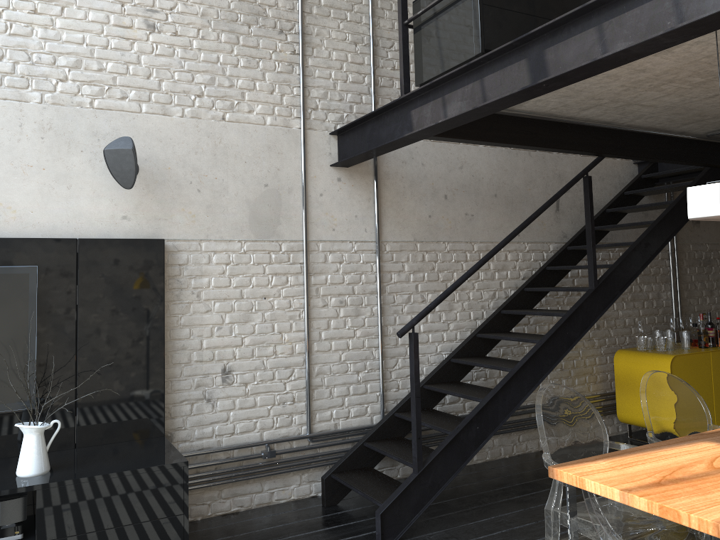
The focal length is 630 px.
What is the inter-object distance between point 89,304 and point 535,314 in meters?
2.95

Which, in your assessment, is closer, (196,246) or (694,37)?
(694,37)

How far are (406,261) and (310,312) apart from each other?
0.86m

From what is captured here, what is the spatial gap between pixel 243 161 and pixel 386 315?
1.51 meters

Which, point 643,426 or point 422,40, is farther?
point 643,426

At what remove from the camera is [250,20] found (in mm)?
4190

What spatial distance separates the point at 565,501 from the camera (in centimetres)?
411

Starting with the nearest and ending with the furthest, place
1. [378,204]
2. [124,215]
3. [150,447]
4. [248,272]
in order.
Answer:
[150,447]
[124,215]
[248,272]
[378,204]

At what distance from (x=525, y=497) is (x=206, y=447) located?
2088mm

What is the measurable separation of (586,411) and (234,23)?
10.6ft

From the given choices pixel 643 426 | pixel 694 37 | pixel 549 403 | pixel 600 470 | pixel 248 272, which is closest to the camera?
pixel 694 37

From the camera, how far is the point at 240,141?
4.14 m

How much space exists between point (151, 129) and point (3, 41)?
919mm

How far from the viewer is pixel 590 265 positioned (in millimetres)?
4363

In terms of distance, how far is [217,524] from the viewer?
12.8 ft

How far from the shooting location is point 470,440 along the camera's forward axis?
12.5 ft

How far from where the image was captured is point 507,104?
2944mm

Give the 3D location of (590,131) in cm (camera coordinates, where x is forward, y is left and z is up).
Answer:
(424, -158, 95)

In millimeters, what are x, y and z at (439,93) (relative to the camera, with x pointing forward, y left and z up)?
(3364, -433, 959)

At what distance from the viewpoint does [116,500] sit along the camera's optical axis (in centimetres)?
309

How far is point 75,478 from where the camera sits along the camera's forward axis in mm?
3015

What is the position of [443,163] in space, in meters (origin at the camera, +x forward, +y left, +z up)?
(4.91, -0.66, 0.84)
